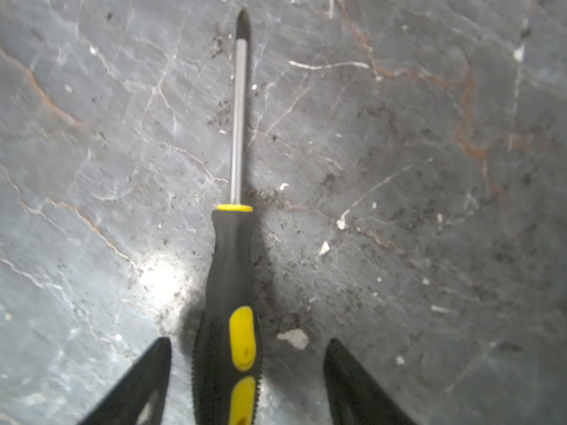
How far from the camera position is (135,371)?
2.68 inches

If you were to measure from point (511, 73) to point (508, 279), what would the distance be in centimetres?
7.8

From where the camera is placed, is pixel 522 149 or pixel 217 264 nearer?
pixel 217 264

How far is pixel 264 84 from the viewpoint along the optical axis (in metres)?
0.10

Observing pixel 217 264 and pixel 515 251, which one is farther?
pixel 515 251

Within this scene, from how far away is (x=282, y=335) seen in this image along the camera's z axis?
4.14 inches

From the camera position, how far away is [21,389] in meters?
0.10

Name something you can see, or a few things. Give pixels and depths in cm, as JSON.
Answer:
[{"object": "screwdriver", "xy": [232, 258], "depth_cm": 8.7}]

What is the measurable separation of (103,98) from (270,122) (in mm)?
74

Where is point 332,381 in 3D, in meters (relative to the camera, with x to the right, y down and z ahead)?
(0.017, 0.057, 0.089)

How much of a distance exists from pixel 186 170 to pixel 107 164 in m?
0.04

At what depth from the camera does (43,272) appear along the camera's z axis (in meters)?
0.09

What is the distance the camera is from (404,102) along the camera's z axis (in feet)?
0.35

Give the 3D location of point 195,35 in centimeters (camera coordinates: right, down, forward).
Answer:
(-3.8, -7.1, 9.7)

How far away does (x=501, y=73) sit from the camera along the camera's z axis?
0.357 feet

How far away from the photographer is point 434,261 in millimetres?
110

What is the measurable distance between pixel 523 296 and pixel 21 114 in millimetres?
228

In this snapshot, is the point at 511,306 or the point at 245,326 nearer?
the point at 245,326
